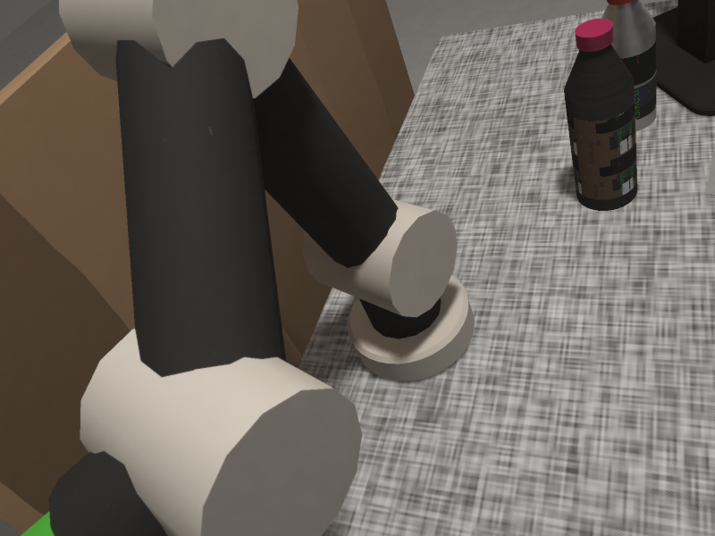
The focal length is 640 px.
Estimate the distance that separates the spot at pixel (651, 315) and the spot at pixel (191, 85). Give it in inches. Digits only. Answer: 17
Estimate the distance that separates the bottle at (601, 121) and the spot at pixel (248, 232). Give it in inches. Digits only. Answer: 16
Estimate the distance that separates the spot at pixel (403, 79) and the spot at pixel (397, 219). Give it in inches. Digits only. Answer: 26
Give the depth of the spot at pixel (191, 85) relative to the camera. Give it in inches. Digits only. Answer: 12
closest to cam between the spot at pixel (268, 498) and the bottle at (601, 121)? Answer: spot at pixel (268, 498)
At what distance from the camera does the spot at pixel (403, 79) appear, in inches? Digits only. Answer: 42
